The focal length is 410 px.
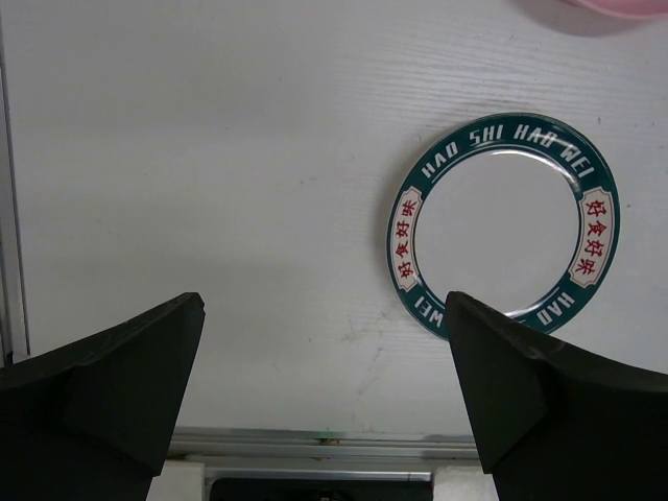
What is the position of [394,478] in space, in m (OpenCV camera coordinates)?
(0.052, 0.201, 0.367)

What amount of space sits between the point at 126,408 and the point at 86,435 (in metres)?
0.015

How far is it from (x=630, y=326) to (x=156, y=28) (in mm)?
434

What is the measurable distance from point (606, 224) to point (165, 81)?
1.099 ft

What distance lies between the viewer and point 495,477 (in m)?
0.106

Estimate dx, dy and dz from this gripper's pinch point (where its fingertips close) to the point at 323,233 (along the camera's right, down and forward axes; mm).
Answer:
(-5, -33, 156)

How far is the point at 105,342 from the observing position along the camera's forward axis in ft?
0.315

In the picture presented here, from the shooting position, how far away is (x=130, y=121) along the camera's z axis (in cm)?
27.5

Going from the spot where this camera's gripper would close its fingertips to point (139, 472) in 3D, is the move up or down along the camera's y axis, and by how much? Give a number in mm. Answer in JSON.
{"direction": "down", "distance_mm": 39}

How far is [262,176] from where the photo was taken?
292 millimetres

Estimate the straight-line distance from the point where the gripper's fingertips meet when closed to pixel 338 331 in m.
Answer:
0.182

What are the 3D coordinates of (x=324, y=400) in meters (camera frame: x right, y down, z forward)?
(-0.011, 0.120, 0.341)

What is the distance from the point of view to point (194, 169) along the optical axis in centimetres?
28.7

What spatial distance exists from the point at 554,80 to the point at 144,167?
0.982ft

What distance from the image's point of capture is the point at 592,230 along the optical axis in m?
0.311

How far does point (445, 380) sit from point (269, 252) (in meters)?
0.183

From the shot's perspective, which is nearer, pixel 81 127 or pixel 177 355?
pixel 177 355

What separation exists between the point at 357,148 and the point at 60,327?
26.0 centimetres

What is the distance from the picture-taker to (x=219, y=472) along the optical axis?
1.151 feet

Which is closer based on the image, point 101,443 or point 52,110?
point 101,443

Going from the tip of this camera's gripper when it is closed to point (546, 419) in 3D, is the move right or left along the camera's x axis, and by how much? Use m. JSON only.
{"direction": "right", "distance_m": 0.047}

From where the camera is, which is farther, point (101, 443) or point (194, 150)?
point (194, 150)

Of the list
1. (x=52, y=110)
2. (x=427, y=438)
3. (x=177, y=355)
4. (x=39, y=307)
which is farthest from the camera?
(x=427, y=438)

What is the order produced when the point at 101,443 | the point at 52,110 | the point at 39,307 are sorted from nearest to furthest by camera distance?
the point at 101,443 → the point at 52,110 → the point at 39,307

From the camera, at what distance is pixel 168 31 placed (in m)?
0.264

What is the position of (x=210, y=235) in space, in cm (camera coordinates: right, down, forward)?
(-9.3, -1.5, 29.9)

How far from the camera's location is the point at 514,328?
103 mm
